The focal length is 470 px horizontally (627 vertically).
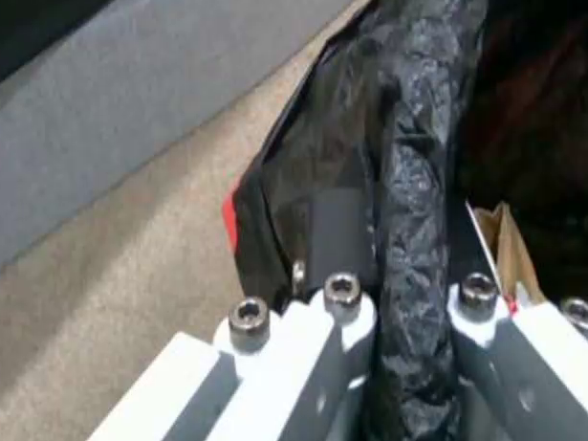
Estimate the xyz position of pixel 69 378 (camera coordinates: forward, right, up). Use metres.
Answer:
(0.487, -0.219, -0.115)

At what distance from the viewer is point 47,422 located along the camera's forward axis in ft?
1.536

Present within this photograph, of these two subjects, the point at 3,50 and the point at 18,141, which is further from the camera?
the point at 18,141

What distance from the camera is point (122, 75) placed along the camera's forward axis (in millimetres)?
510

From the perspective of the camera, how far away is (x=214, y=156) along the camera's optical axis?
62.9 cm

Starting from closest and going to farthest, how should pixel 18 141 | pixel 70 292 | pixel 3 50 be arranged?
pixel 3 50, pixel 18 141, pixel 70 292

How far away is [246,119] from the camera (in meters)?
0.664

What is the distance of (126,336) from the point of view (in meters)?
0.510

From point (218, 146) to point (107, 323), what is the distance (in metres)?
0.218

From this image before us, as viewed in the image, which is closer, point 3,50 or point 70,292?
point 3,50

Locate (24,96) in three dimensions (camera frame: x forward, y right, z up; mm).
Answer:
(444, -245, 86)

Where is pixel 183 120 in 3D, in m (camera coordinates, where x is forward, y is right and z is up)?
(0.614, -0.142, 0.098)

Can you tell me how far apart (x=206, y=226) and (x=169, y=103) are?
0.122m

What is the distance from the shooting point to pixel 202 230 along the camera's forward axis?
57.4 cm

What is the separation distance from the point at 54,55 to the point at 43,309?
0.203m

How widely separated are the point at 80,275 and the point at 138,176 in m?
0.116

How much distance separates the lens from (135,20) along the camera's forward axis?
19.19 inches

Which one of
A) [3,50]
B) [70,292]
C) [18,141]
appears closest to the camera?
[3,50]

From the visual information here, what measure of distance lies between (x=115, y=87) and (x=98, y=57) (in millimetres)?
37

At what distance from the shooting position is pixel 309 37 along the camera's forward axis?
73.2 centimetres

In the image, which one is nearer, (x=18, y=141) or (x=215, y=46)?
(x=18, y=141)

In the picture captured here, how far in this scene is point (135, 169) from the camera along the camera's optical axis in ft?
1.966

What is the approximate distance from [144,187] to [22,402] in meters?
0.215
